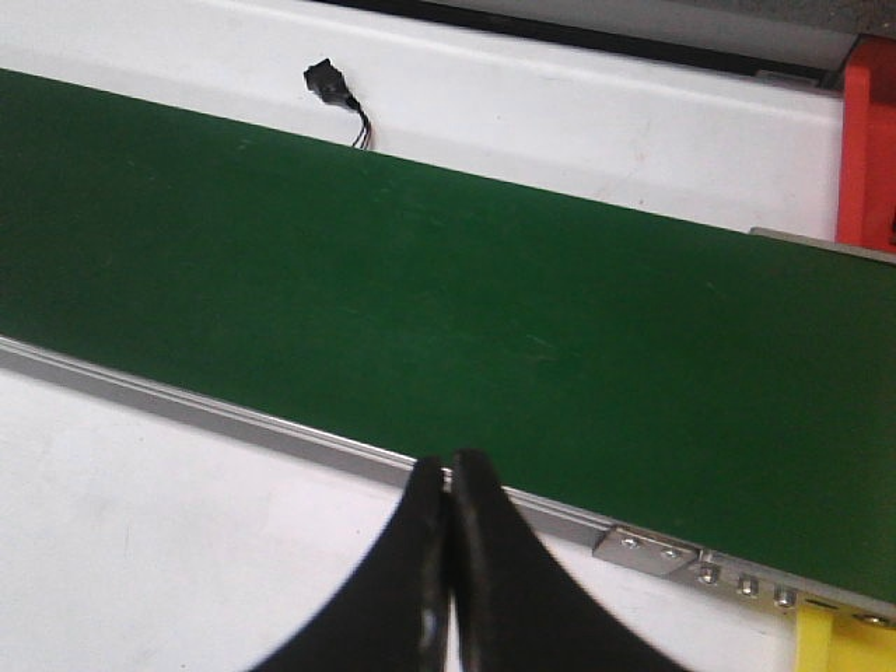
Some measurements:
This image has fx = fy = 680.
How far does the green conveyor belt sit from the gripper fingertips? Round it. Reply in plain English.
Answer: The gap between the jaw tips and the green conveyor belt is about 20 centimetres.
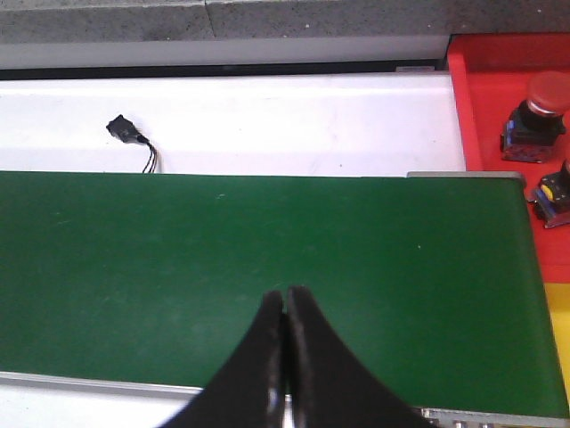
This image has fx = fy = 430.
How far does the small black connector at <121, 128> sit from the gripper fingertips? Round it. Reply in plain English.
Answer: The gap between the jaw tips and the small black connector at <121, 128> is about 37 centimetres.
